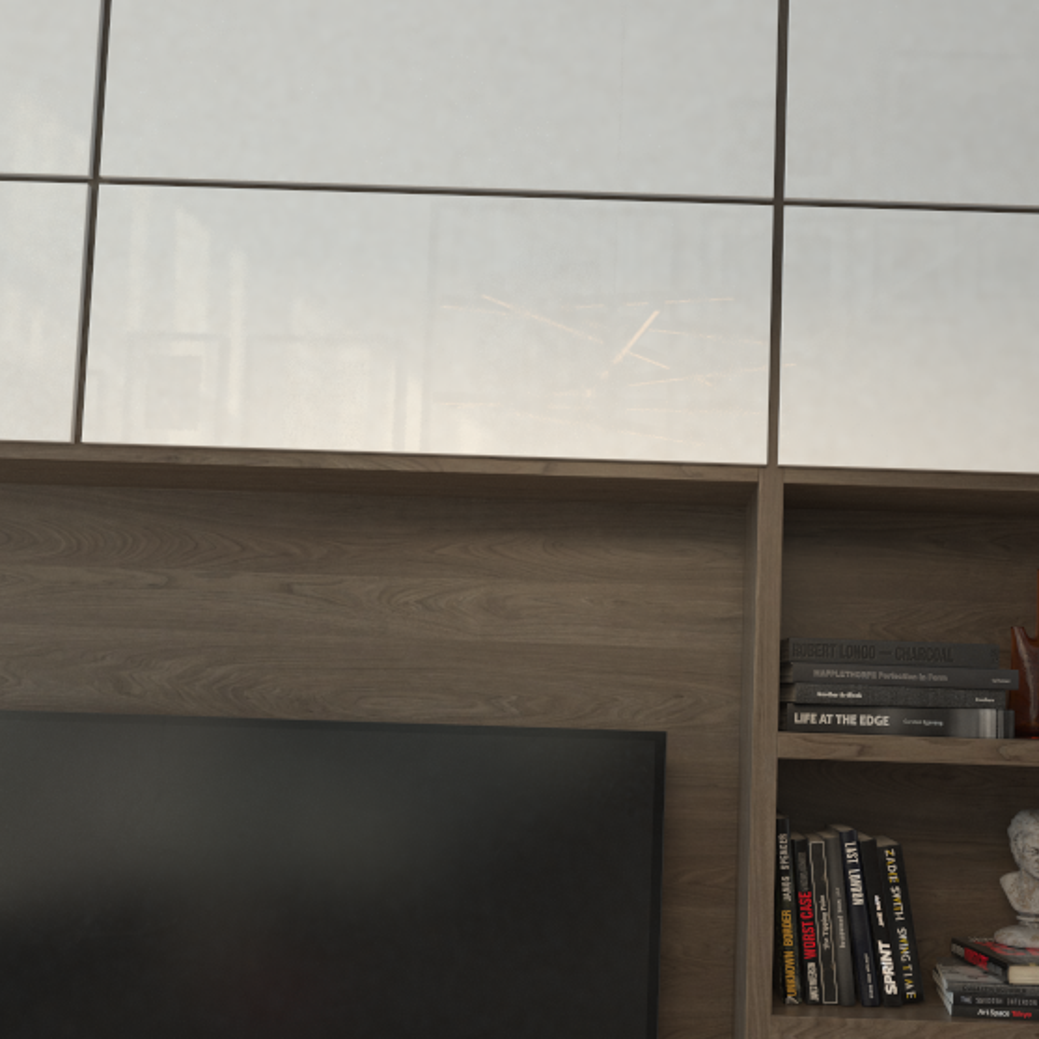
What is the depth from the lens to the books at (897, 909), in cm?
252.6
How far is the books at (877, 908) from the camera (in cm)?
249.5
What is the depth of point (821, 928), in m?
2.47
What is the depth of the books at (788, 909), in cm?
251.1
